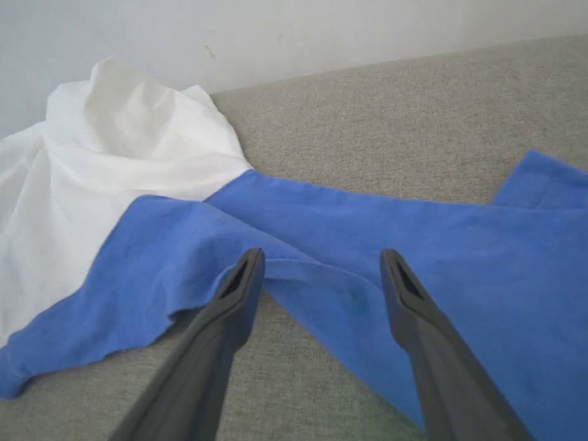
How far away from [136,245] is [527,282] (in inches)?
7.89

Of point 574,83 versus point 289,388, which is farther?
point 574,83

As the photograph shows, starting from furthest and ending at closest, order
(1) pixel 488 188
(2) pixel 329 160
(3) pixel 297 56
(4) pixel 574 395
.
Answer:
(3) pixel 297 56, (2) pixel 329 160, (1) pixel 488 188, (4) pixel 574 395

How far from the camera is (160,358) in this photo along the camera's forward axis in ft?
0.525

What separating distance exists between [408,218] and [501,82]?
15.4 centimetres

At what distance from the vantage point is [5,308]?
0.203m

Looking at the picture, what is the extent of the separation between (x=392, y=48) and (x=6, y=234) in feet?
1.433

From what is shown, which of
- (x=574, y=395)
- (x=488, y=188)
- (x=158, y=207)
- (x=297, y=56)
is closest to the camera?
(x=574, y=395)

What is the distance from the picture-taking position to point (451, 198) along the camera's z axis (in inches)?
6.43

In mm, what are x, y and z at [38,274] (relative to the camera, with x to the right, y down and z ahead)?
(-168, 35, 211)

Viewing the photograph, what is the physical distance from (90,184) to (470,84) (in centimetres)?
29.6

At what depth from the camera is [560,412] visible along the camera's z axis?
0.313 ft

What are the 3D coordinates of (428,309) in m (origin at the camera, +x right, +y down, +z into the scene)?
(0.036, 0.024, 0.078)

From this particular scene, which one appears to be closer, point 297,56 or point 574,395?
point 574,395

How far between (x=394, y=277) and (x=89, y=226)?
0.677ft

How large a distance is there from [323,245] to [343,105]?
141 mm

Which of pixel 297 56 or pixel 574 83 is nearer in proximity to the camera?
pixel 574 83

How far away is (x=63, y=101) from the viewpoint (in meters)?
0.276

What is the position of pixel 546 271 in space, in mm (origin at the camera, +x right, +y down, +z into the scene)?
(109, 22, 121)

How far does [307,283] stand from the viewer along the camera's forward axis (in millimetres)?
148

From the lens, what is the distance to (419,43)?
36.8cm

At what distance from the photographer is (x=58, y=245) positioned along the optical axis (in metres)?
0.220

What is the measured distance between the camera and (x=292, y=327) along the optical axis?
5.83 inches
